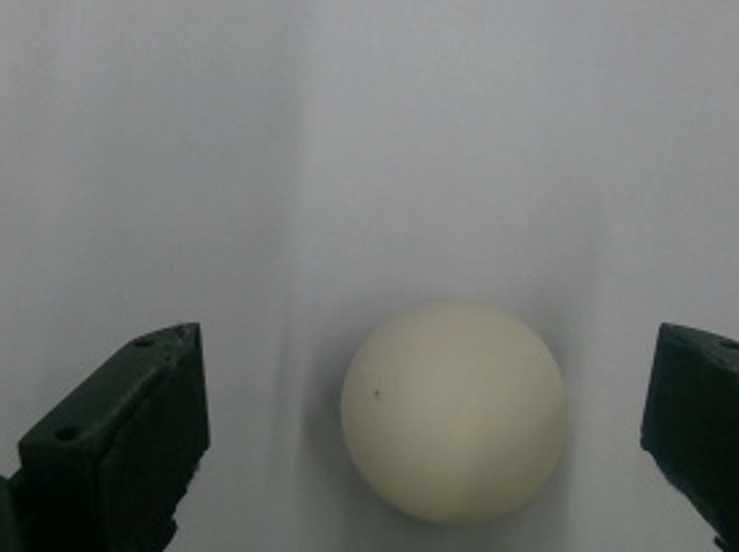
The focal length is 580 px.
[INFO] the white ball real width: 3.7 cm.
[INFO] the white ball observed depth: 9.0 cm.
